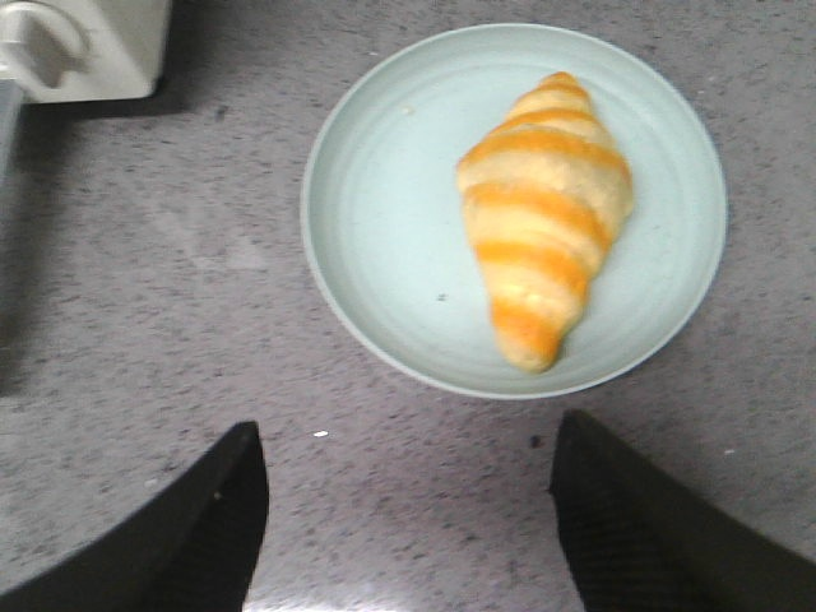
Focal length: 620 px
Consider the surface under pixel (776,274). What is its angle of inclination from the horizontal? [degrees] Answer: roughly 0 degrees
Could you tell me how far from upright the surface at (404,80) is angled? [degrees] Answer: roughly 33 degrees
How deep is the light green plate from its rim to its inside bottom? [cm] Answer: roughly 2.4 centimetres
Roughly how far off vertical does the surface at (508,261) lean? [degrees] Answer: roughly 55 degrees
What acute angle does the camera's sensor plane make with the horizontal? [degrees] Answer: roughly 19 degrees
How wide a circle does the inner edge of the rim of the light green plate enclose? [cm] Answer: roughly 19.3 centimetres
